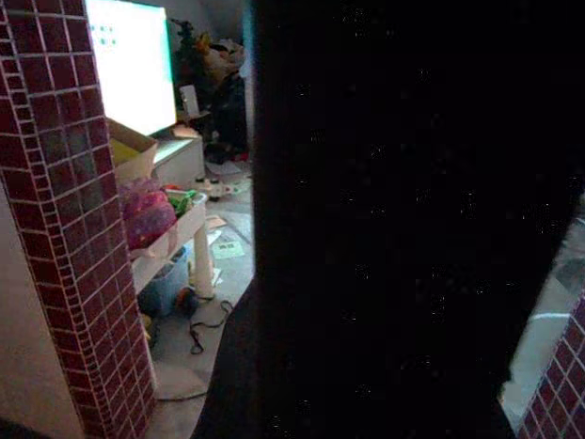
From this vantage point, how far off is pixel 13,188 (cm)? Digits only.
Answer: 55.1
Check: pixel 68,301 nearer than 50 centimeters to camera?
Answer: no
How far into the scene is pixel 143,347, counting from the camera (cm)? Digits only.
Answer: 90.5
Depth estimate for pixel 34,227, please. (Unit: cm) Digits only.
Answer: 57.9
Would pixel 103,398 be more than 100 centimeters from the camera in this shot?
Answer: no
